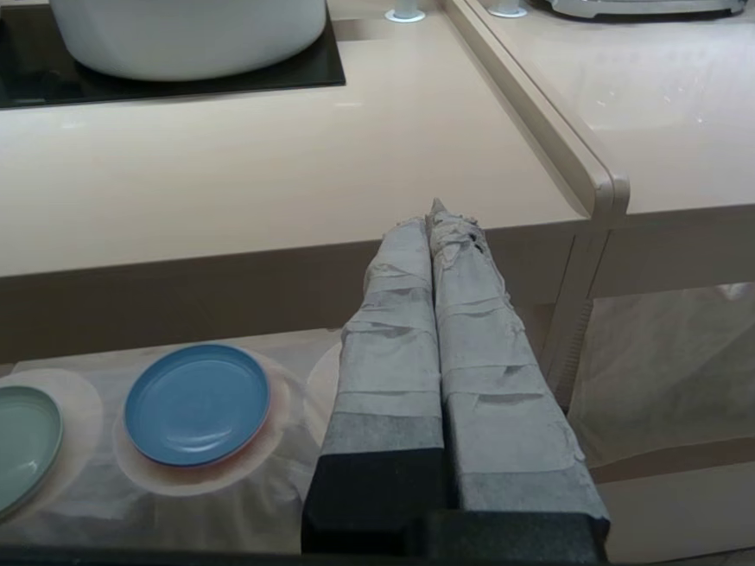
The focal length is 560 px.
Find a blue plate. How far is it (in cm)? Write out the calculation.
Location: (198, 398)
Endpoints: (128, 433), (266, 377)
Apparent size = √((266 - 128)² + (433 - 377)²) = 149 px
Actual size ≈ 19.1 cm
Distance = focal length × actual size / apparent size = 560 × 19.1 / 149 = 71.8 cm
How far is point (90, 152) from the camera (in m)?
0.502
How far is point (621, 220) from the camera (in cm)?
43.5
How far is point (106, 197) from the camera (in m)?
0.450
